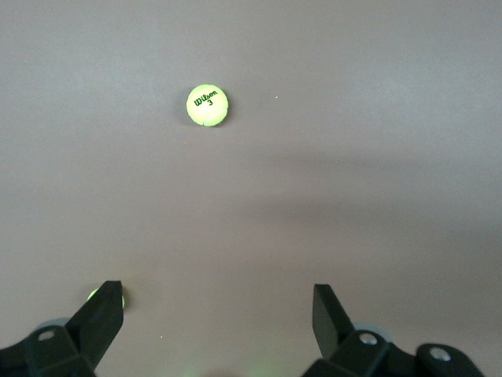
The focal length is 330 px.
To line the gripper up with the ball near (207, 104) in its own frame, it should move 4.1cm left and 15.1cm up.
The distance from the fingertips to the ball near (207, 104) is 40.0cm.
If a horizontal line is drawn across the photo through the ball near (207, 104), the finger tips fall below it.
